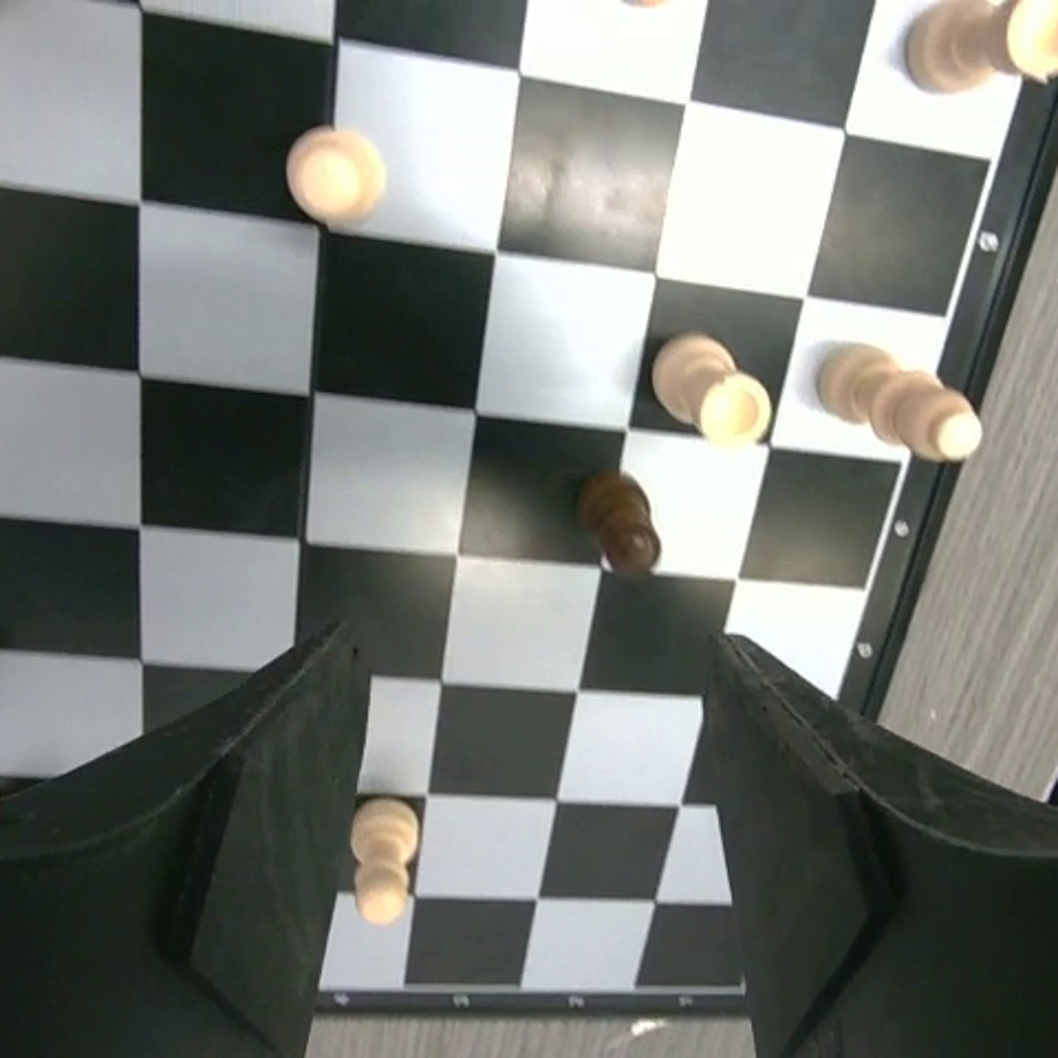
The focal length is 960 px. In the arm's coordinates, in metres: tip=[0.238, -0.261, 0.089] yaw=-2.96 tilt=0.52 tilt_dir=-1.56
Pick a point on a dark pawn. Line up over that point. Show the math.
Dark pawn: at (620, 521)
Where the gripper would land: (505, 523)
Gap right in the image ≈ 0.021 m
Gap up in the image ≈ 0.006 m
Image right, in the arm's axes = (cos(yaw), sin(yaw)) = (cos(-2.96), sin(-2.96)) = (-0.984, -0.181)
Image up, in the arm's axes = (-sin(yaw), cos(yaw)) = (0.181, -0.984)
Move = gap right × image right + gap up × image up = 0.021 × (-0.984, -0.181) + 0.006 × (0.181, -0.984) = (-0.020, -0.010) m
Goal = tip + move = (0.238, -0.261) + (-0.020, -0.010) = (0.218, -0.271) m
Length of the move = √((-0.020)² + (-0.010)²) = 0.022 m
Lined up already (within 0.02 m)? 0.022 ≥ 0.02, so no
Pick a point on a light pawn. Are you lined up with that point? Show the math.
Light pawn: at (382, 856)
Where the gripper would land: (505, 523)
Gap right in the image ≈ -0.030 m
Gap up in the image ≈ -0.076 m
Image right, in the arm's axes = (cos(yaw), sin(yaw)) = (cos(-2.96), sin(-2.96)) = (-0.984, -0.181)
Image up, in the arm's axes = (-sin(yaw), cos(yaw)) = (0.181, -0.984)
Move = gap right × image right + gap up × image up = -0.030 × (-0.984, -0.181) + (-0.076) × (0.181, -0.984) = (0.016, 0.080) m
Goal = tip + move = (0.238, -0.261) + (0.016, 0.080) = (0.254, -0.181) m
Length of the move = √(0.016² + 0.080²) = 0.082 m
Lined up (within 0.02 m)? 0.082 ≥ 0.02, so no
